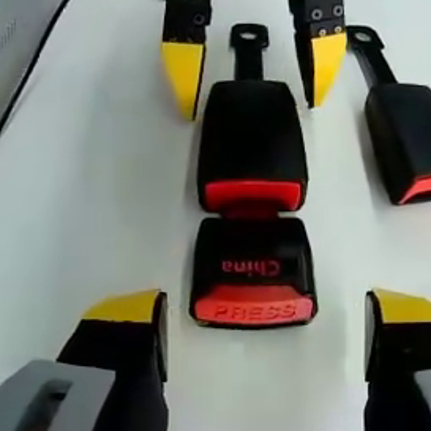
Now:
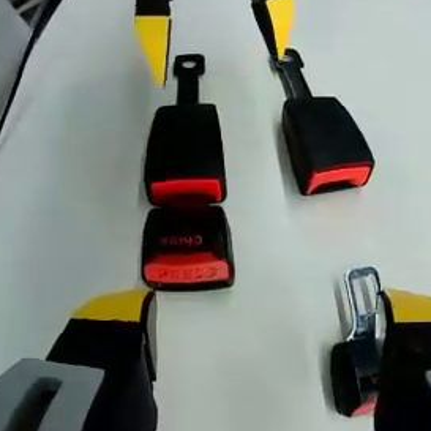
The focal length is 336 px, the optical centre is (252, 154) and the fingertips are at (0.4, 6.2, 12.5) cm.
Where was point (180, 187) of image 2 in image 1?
[246, 190]
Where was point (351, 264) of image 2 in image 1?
out of view
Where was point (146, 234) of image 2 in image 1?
[198, 251]
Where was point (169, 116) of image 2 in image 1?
[228, 94]
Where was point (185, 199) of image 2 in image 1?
[251, 206]
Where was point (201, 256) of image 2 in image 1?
[276, 290]
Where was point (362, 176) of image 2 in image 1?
out of view
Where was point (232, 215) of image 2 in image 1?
[307, 228]
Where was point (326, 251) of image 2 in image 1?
[417, 274]
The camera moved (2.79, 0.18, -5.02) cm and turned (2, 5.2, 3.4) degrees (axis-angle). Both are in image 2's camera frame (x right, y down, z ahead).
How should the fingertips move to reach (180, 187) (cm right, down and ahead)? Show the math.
Match in image 1: (246, 190)
Lens distortion: small
Corrected for the turn = (246, 190) rotated by (-2, -5.2, -3.4) degrees = (218, 203)
Disparity in x = 218 - 180 = 38 px
Pixels from centre = 218 - 252 = -34 px
Depth = (focal length * move right - pixels from centre * move ahead) / disparity = (336 * 2.79 - (-34) * (-5.02)) / 38 = (937.44 - 170.68) / 38 = 766.76 / 38 = 20.2 cm
Right of the camera = (x - centre x) * depth / focal length = (180 - 252) * 20.2 / 336 = -4.3 cm
Down from the camera = (y - centre y) * depth / focal length = (187 - 154) * 20.2 / 336 = 2.0 cm
From the fingertips = (right, down, depth) - fingertips = (-4.3, 2.0, 20.2) - (0.4, 6.2, 12.5) = (-4.7, -4.2, 7.7) cm
Between the fingers? no
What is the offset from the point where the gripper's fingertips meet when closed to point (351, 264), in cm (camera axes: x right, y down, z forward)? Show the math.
Match in image 1: out of view, so can't triangulate
Depth by eye ~ 19.8 cm
Right of the camera ~ 6.2 cm
Down from the camera ~ 7.0 cm
From the fingertips = (right, down, depth) - fingertips = (6.2, 7.0, 19.8) - (0.4, 6.2, 12.5) = (5.8, 0.8, 7.3) cm
Between the fingers? no
